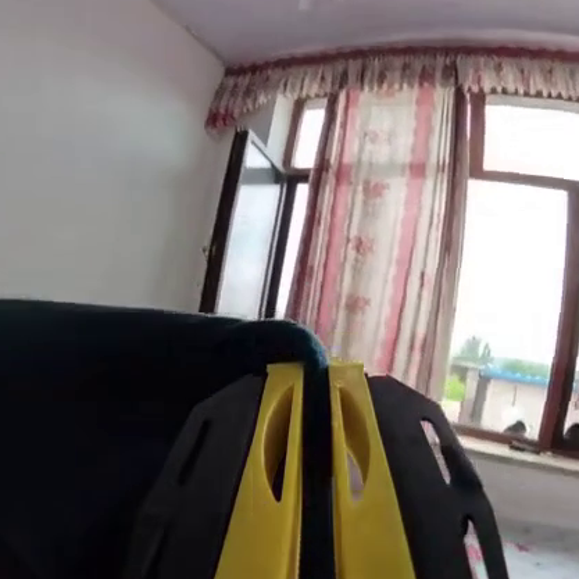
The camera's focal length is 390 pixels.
1. Estimate, in the real 3D scene, the distance from the spot at x=124, y=268 to the spot at x=421, y=32.
1.92 metres or so.
2. Can you tell how far the spot at x=129, y=196 is from the camera?
The depth is 1.86 metres.
3. Depth-wise, how much farther is the spot at x=221, y=59 than the spot at x=364, y=353?
That's about 0.50 metres.
